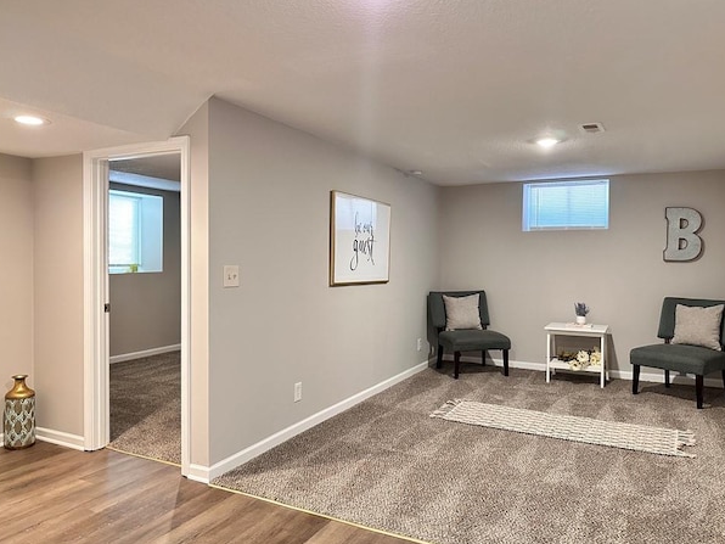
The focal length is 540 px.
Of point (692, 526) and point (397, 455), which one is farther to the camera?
point (397, 455)

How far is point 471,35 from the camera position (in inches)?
81.7

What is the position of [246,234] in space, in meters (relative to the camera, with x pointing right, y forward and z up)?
(-0.68, 3.20, 0.22)

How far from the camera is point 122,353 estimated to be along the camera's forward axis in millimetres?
6202

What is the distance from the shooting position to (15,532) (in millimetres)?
2470

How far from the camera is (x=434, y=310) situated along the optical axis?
18.9 ft

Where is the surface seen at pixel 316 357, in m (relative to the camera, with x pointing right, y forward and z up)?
(-0.33, 3.93, -0.61)

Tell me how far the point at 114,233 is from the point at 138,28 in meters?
4.69

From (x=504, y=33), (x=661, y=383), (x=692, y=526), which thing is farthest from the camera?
(x=661, y=383)

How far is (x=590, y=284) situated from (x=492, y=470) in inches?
125

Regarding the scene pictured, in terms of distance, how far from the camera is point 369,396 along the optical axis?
4671 mm

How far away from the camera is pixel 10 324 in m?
3.59

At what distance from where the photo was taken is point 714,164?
4.78 m

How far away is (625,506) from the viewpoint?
8.78ft

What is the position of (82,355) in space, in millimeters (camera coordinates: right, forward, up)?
(-1788, 3505, -535)

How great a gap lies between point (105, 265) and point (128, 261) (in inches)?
124

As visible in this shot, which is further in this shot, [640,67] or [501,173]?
[501,173]

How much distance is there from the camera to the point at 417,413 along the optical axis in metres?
4.26

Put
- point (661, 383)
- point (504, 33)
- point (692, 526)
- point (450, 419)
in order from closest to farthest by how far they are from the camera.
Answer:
point (504, 33), point (692, 526), point (450, 419), point (661, 383)

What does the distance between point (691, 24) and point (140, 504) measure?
10.4 ft

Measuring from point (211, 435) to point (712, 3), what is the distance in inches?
115

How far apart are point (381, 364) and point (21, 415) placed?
2.73 metres

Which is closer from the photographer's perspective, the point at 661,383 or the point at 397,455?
the point at 397,455
